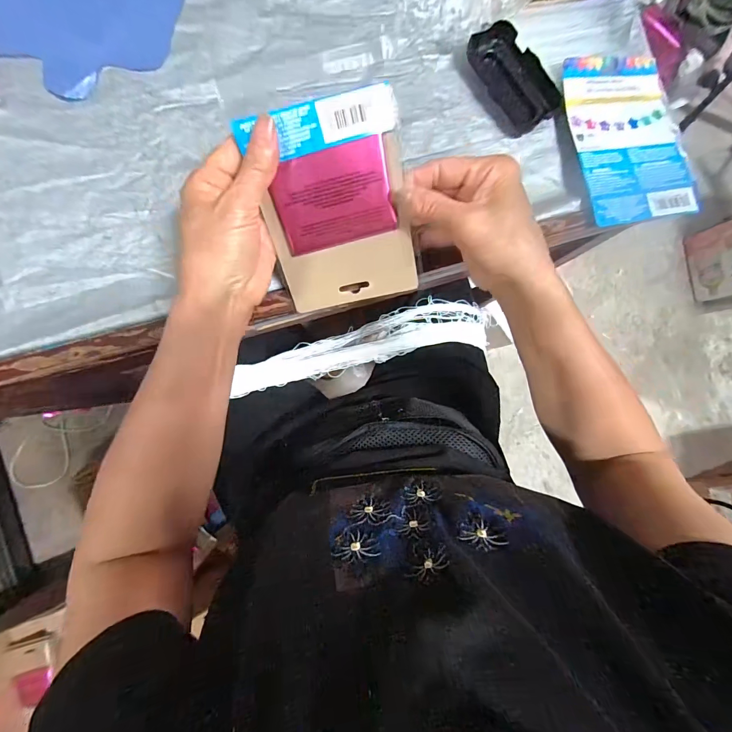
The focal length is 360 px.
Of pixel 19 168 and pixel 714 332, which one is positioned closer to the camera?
pixel 19 168

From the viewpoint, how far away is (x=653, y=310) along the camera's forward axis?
1194 millimetres

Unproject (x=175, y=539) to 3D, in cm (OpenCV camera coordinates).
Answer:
(-14.9, 13.5, 27.7)

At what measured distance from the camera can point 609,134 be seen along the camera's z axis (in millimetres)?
373

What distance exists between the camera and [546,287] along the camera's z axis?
0.880ft

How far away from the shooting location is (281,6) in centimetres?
36.0

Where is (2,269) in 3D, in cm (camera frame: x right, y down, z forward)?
(-31.8, -8.4, 31.1)

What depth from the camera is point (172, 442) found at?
26.7 centimetres

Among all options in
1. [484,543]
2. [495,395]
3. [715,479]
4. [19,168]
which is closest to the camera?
[484,543]

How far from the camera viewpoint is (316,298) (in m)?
0.33

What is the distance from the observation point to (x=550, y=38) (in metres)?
0.42

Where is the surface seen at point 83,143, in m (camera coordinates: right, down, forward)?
(-0.262, -0.205, 0.329)

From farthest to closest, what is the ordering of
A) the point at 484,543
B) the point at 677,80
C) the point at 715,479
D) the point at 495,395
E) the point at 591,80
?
the point at 715,479 > the point at 677,80 > the point at 495,395 > the point at 591,80 > the point at 484,543

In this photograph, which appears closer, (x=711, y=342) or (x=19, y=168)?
(x=19, y=168)

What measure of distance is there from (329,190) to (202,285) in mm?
120

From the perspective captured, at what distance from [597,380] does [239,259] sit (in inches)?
12.10

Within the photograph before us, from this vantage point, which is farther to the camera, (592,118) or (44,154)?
(592,118)

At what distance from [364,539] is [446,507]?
6.5 cm

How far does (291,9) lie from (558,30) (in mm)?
312

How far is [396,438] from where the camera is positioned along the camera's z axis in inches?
14.45

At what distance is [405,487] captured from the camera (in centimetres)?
28.7

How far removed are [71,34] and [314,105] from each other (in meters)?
0.29

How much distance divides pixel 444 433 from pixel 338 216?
0.23 m
